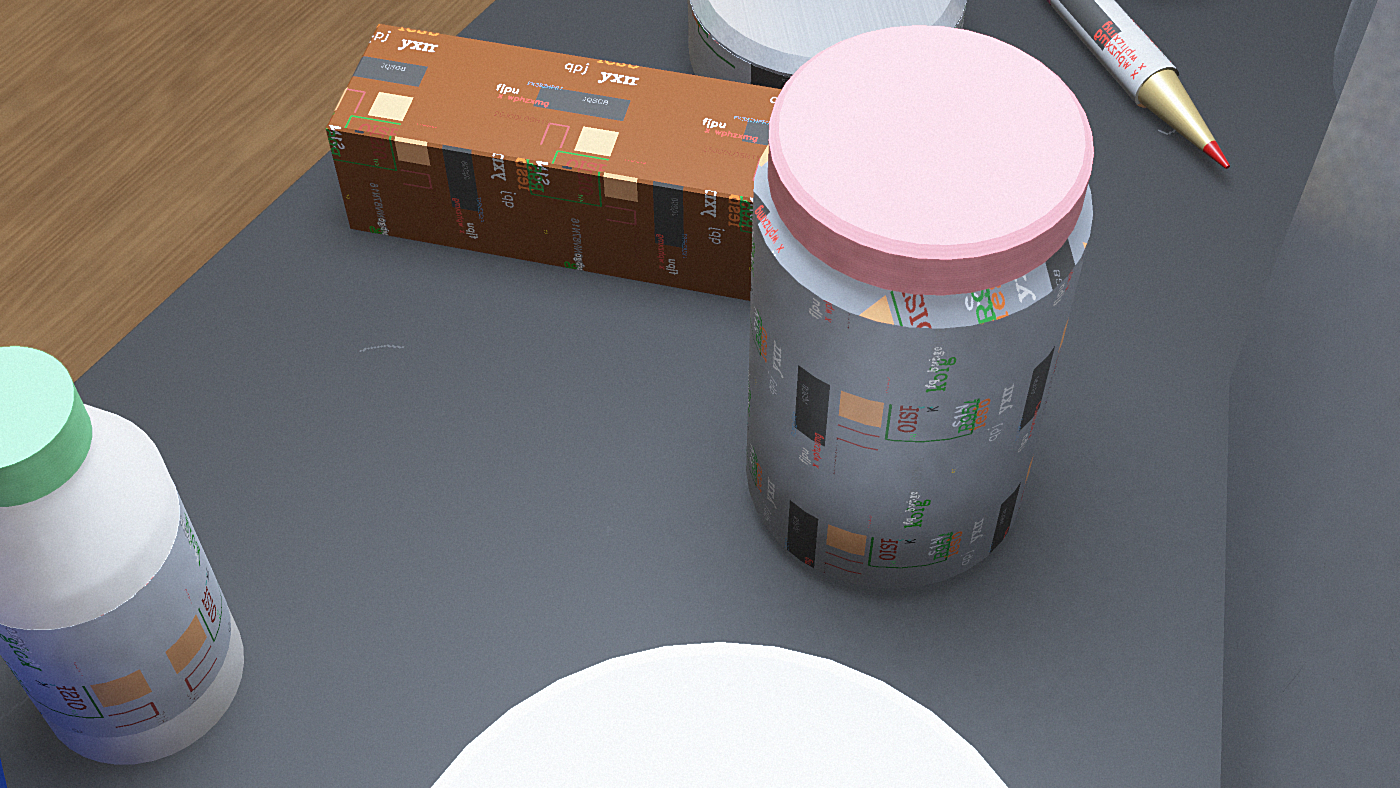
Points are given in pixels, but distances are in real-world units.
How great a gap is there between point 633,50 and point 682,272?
0.10m

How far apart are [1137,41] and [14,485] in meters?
0.36

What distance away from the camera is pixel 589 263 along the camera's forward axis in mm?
509

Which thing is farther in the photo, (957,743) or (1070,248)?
(957,743)

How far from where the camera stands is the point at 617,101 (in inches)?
19.44

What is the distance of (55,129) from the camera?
149.0cm

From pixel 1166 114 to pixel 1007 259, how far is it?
0.691 ft

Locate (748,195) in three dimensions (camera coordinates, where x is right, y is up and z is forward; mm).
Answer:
(13, 53, 472)

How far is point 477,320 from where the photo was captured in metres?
0.50

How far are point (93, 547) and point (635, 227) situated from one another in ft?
0.61

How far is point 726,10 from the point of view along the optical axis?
20.76 inches

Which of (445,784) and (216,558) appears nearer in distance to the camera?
(445,784)

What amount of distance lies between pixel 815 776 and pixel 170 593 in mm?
151

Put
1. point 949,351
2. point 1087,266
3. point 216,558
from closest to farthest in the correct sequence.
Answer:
1. point 949,351
2. point 216,558
3. point 1087,266

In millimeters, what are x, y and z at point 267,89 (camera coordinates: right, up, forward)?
(-369, 260, 1517)

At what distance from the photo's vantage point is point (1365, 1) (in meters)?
0.53

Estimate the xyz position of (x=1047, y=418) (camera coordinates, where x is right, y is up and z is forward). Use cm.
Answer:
(9.4, -0.7, 48.1)

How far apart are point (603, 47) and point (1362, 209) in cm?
27.4

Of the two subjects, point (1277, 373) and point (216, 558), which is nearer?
point (1277, 373)

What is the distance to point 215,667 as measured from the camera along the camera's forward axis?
0.42 m

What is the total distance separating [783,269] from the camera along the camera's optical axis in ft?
1.21

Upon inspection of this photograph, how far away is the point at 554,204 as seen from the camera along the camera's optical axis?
49.2 centimetres

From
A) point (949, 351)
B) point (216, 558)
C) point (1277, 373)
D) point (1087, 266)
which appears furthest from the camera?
point (1087, 266)
